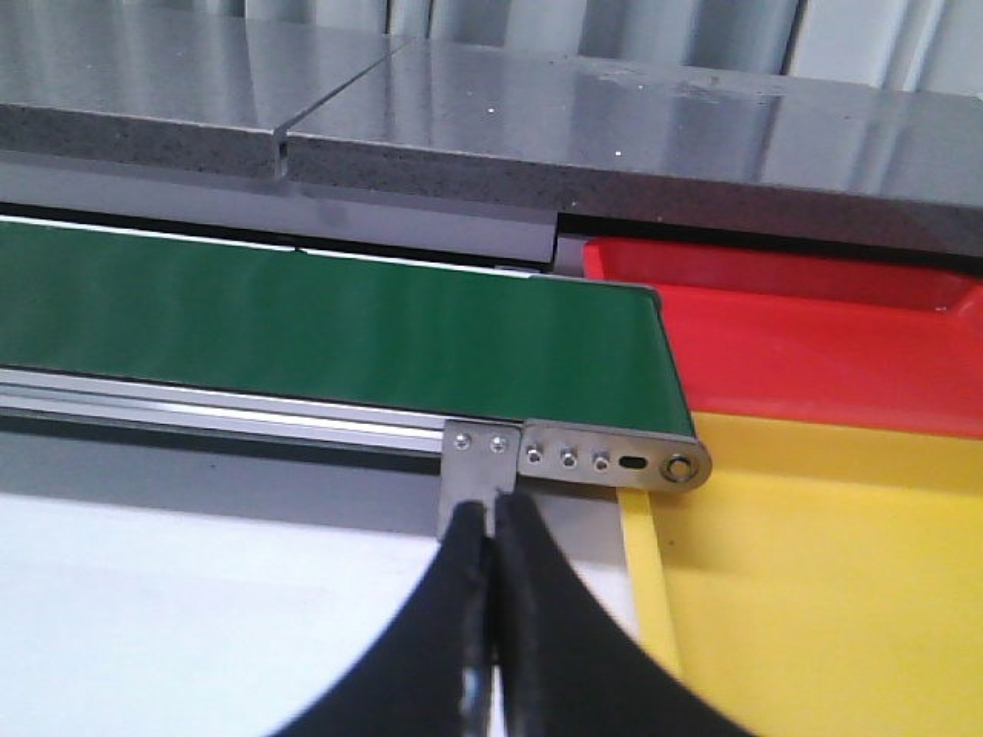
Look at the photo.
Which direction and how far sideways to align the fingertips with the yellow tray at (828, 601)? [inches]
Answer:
right by 5.8in
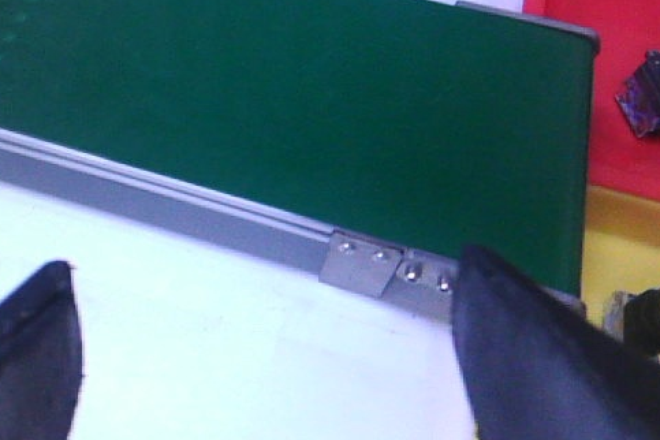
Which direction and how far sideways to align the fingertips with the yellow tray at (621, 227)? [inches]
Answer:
right by 7.7in
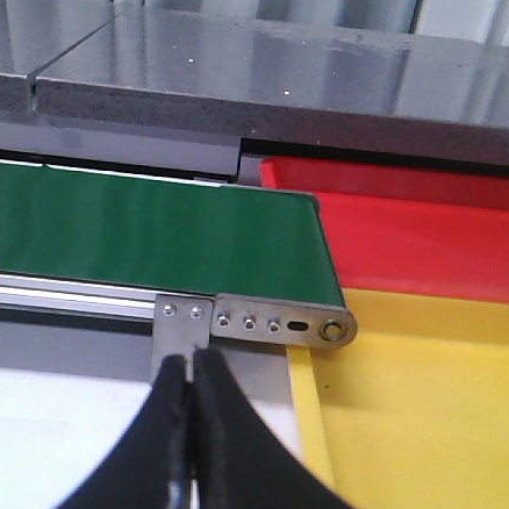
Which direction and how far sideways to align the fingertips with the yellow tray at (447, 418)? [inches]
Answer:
right by 6.0in
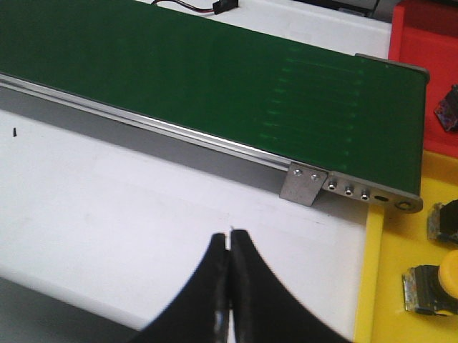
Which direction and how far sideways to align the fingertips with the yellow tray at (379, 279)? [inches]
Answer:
right by 5.4in
